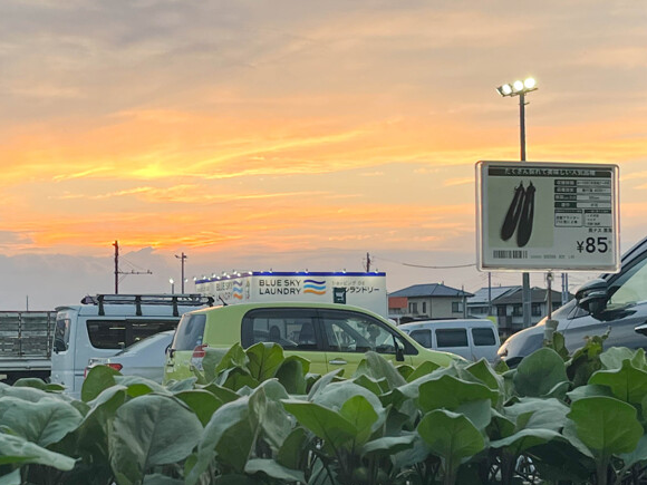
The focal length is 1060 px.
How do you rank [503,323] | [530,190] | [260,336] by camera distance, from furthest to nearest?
1. [503,323]
2. [260,336]
3. [530,190]

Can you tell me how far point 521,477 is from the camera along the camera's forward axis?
5.27ft

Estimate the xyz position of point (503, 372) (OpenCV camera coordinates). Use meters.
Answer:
(0.37, 0.27, 2.19)

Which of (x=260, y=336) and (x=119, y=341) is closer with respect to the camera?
(x=260, y=336)

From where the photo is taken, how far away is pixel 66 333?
778 inches

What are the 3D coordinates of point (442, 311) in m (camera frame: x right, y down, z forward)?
(8.57, 5.03, 77.51)

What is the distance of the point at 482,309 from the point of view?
7464cm

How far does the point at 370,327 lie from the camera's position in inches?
537

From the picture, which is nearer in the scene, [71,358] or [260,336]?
[260,336]

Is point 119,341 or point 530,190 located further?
point 119,341

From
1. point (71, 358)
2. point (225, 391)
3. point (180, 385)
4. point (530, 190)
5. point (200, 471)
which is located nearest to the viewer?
point (200, 471)

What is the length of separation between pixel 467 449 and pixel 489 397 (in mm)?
99

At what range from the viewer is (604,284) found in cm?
682

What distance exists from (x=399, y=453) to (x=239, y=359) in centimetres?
64

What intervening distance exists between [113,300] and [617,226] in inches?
616

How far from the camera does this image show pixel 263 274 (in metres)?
27.9

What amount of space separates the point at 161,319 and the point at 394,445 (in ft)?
69.8

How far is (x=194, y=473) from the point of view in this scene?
1183 mm

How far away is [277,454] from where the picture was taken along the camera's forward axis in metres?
1.33

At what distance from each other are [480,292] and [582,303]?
70467mm

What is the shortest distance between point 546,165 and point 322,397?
6.58 meters

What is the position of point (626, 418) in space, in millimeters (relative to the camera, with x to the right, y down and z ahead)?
(380, 223, 1362)

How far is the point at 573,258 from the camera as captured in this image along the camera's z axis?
7576 mm
